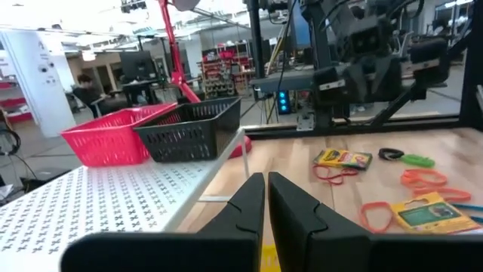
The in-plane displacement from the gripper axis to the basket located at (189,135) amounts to 7.5 centimeters to the left and 3.9 centimeters down.
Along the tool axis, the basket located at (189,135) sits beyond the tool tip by 17.4 centimeters.
